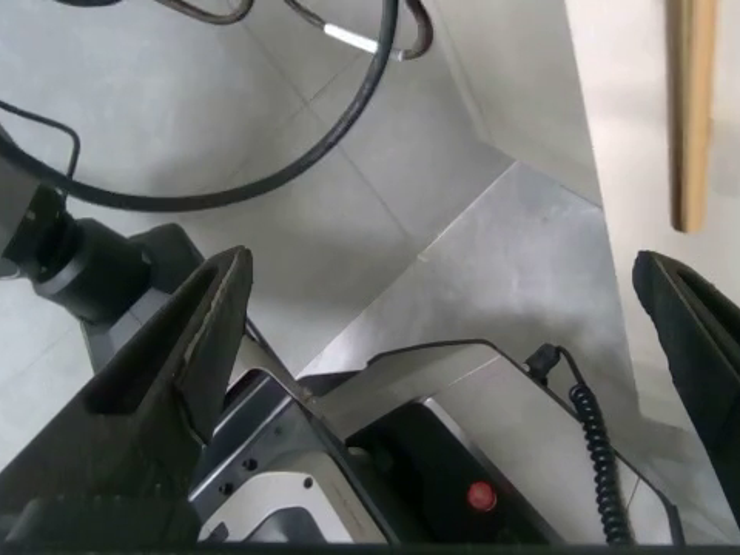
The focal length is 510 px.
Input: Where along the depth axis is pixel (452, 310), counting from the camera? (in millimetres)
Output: About 916 millimetres
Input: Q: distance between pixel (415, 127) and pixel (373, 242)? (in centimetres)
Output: About 21.6 centimetres
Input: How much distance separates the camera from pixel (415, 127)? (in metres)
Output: About 0.786 metres
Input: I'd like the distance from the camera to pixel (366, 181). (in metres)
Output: About 0.824 metres
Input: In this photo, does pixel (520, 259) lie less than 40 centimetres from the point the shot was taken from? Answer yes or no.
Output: No
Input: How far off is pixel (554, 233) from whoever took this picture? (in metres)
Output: About 0.851 metres
